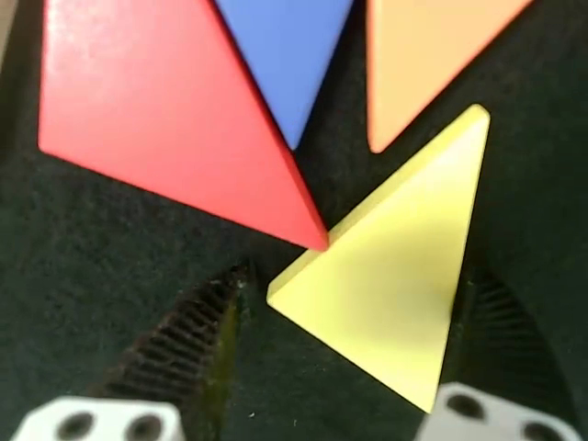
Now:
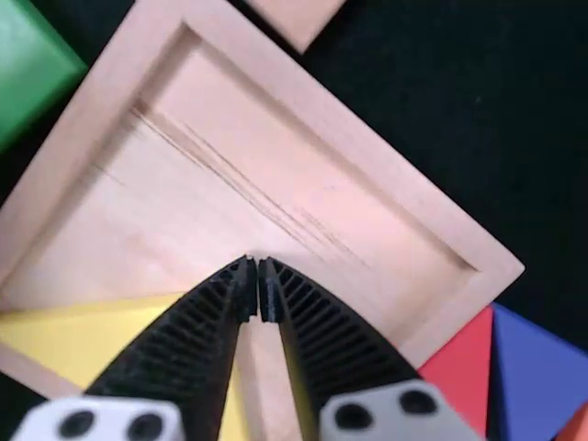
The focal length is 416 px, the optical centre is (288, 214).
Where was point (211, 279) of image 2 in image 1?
on the gripper
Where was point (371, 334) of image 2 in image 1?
on the gripper
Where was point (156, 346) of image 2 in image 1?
on the gripper
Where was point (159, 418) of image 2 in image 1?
on the gripper
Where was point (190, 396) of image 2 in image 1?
on the gripper
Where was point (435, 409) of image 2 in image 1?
on the gripper
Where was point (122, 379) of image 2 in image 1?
on the gripper
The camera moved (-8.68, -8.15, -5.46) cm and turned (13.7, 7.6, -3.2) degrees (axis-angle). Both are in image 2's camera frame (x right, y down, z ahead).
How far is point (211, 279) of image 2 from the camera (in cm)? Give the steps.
In image 1: it moves with the camera, so can't triangulate
Depth ≈ 11.6 cm
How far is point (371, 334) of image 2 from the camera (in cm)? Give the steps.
In image 1: it moves with the camera, so can't triangulate
Depth ≈ 9.6 cm
